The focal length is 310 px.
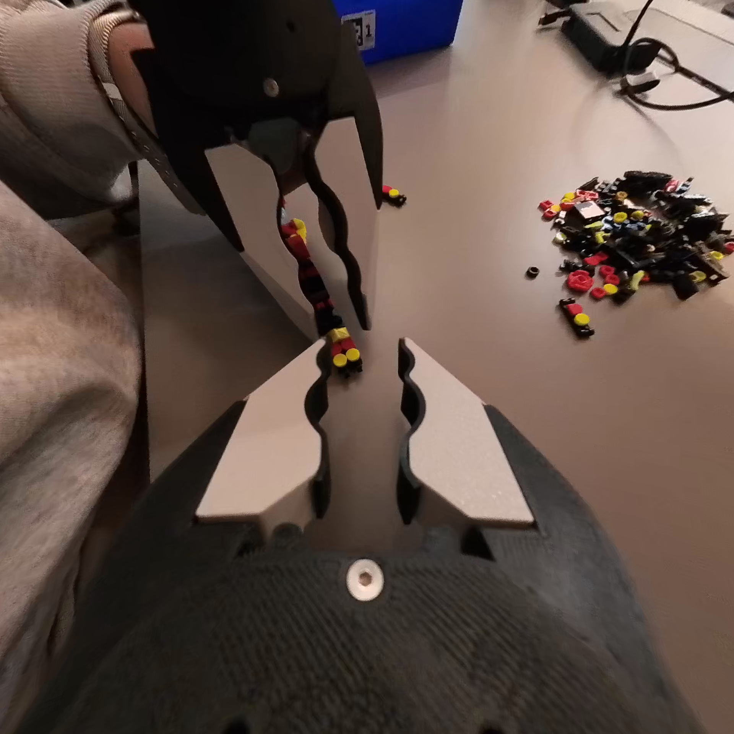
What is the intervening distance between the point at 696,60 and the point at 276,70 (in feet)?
1.761

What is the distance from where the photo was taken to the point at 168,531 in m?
0.060

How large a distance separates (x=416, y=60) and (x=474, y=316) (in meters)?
0.381

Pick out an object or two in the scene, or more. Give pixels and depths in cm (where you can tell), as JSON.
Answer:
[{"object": "black ring", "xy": [532, 272]}, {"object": "grey sleeve", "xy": [59, 357], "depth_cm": 14.4}, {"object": "blue box", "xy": [401, 28], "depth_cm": 35.1}]

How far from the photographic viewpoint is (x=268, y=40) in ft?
0.391

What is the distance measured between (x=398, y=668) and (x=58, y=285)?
0.757ft

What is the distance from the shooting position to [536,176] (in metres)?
0.267

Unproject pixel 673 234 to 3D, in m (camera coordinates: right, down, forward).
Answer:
(0.221, -0.096, 0.222)

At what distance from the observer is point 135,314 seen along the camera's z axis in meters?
0.214

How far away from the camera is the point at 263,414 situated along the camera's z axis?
0.088 metres

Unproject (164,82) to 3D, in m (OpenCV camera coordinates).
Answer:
(-0.075, -0.106, 0.115)

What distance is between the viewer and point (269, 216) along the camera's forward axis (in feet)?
0.461

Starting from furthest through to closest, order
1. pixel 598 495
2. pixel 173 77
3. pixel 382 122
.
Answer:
pixel 382 122 → pixel 598 495 → pixel 173 77

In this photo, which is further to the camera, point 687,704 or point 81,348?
point 81,348

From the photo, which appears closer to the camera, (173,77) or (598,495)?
(173,77)

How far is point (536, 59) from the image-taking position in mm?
367

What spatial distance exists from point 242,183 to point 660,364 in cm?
24.5

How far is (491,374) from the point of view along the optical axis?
0.598 ft
